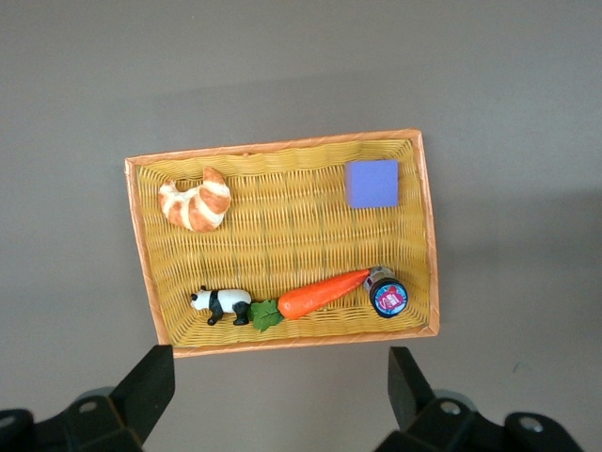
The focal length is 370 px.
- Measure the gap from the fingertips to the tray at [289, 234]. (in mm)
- 389 millimetres.
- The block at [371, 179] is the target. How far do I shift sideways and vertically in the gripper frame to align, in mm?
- The gripper should go 97 millimetres right and 100 millimetres up.
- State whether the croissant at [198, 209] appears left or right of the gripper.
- I'm going with left.
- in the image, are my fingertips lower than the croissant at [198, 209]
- Yes.
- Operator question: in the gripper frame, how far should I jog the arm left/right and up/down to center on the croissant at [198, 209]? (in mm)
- Move 135 millimetres left and 61 millimetres up.
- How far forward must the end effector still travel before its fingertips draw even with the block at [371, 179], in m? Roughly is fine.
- The block at [371, 179] is 0.32 metres ahead.
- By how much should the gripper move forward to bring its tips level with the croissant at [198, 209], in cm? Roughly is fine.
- 34 centimetres or so.
